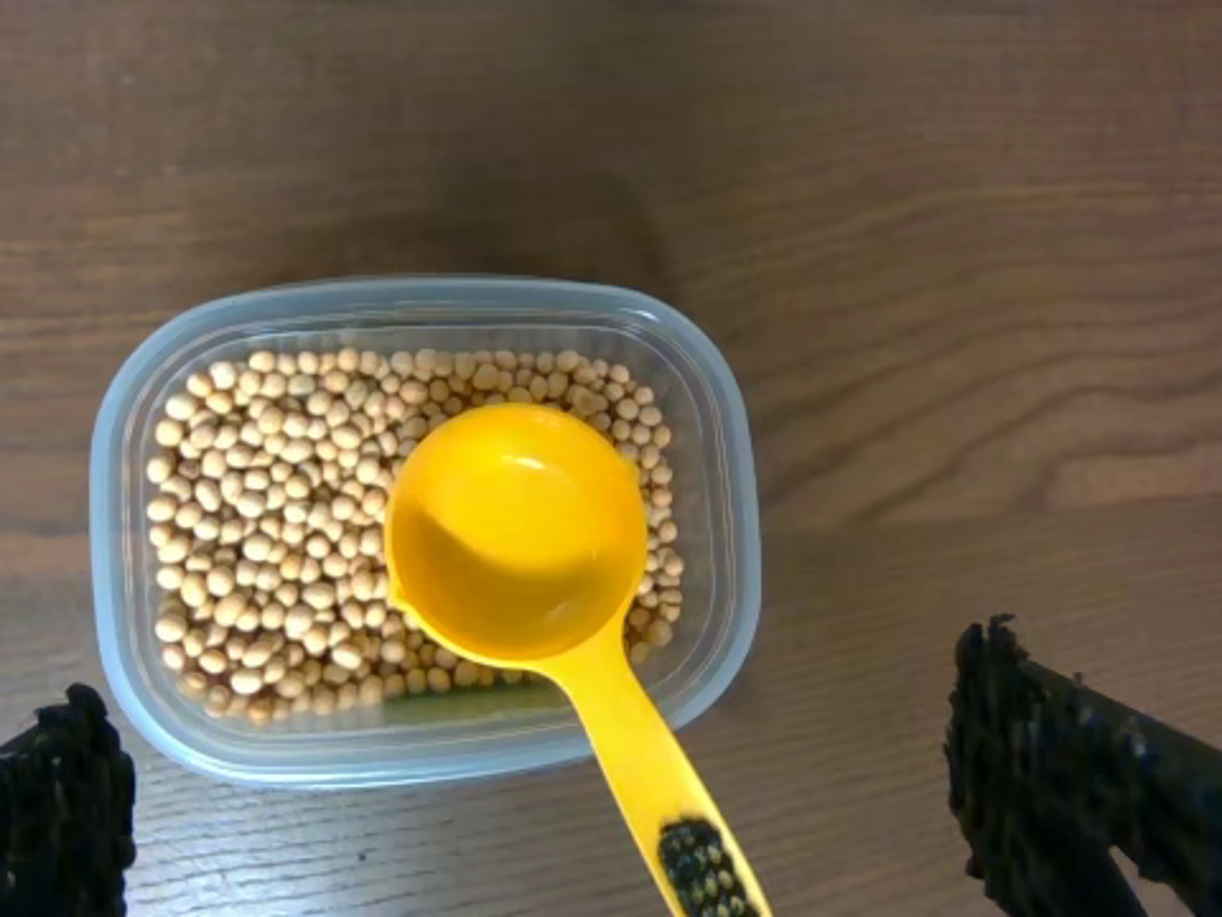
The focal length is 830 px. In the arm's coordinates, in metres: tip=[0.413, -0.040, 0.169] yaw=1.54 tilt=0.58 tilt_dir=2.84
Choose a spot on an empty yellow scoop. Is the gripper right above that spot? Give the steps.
Empty yellow scoop: at (512, 533)
Going straight down, the gripper lands at: (427, 645)
Gap right in the image ≈ 0.020 m
Gap up in the image ≈ 0.030 m
Image right, in the arm's axes = (cos(yaw), sin(yaw)) = (cos(1.54), sin(1.54)) = (0.031, 1.000)
Image up, in the arm's axes = (-sin(yaw), cos(yaw)) = (-1.000, 0.031)
Move = gap right × image right + gap up × image up = 0.020 × (0.031, 1.000) + 0.030 × (-1.000, 0.031) = (-0.029, 0.021) m
Target = tip + move = (0.413, -0.040) + (-0.029, 0.021) = (0.384, -0.019) m
Distance to move = √((-0.029)² + 0.021²) = 0.036 m
Lined up (within 0.02 m)? 0.036 ≥ 0.02, so no
